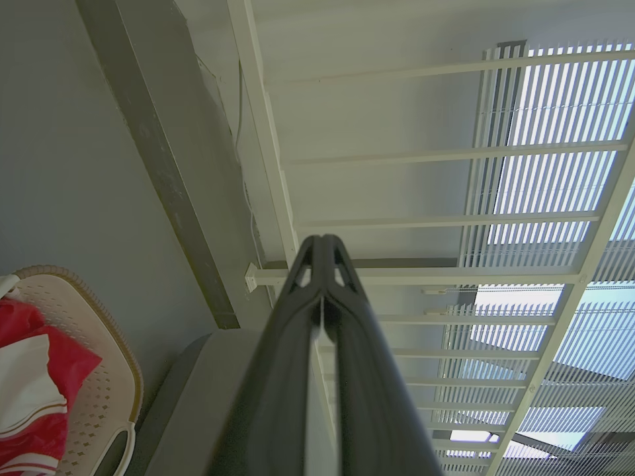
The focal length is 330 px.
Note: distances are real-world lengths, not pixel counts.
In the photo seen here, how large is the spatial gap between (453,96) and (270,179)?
551 millimetres

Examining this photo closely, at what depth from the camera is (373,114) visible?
93.0cm

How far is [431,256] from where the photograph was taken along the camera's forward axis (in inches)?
44.91

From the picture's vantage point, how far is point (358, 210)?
113.0 cm

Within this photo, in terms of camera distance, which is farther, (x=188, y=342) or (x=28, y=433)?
(x=188, y=342)

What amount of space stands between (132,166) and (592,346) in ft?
5.408

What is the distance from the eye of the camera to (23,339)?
0.355 meters

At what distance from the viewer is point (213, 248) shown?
813 millimetres

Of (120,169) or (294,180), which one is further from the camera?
(294,180)

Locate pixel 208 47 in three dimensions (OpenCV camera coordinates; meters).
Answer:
(-0.272, -0.475, 0.776)

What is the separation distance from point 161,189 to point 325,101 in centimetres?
51.5

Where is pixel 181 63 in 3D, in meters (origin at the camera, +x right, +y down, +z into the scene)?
(-0.302, -0.390, 0.693)

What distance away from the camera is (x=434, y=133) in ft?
3.088

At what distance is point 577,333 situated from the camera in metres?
1.203

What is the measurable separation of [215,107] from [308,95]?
0.260 m

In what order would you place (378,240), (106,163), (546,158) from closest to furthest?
(106,163) → (546,158) → (378,240)

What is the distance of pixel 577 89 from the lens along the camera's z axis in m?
0.748

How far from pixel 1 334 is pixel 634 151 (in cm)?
111.5

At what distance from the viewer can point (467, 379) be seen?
1240 mm

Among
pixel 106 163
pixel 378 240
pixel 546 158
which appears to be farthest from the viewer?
pixel 378 240

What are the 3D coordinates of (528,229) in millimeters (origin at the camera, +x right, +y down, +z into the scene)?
(604, -26, 929)

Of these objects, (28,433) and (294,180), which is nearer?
(28,433)

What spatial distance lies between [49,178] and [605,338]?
1726 mm
